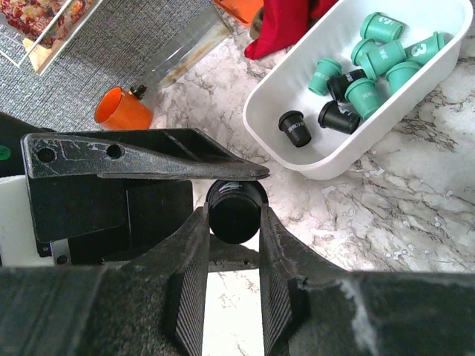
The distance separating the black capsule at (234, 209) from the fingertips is 0.01 meters.
